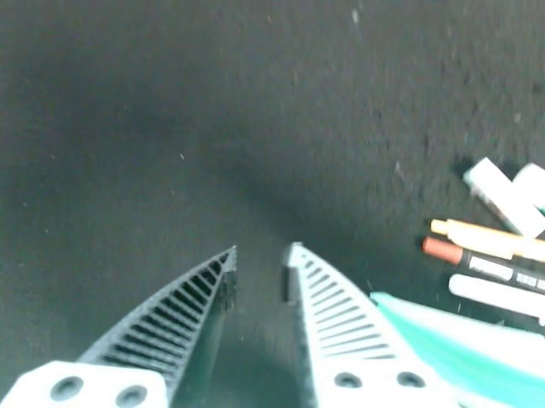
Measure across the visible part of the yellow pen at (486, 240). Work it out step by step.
Real size ≈ 1.8 cm
Endpoints: (484, 253), (490, 228)
Size in pixels = √((490 − 484)² + (253 − 228)²) = 26 px
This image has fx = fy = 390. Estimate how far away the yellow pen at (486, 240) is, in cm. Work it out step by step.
Distance from the camera = focal length × real size / size in pixels = 390 × 1.8 / 26 = 27.0 cm
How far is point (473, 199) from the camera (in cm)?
27.9
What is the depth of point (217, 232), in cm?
29.3
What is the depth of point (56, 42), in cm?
31.1
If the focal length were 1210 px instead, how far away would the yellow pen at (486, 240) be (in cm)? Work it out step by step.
Distance from the camera = focal length × real size / size in pixels = 1210 × 1.8 / 26 = 83.8 cm
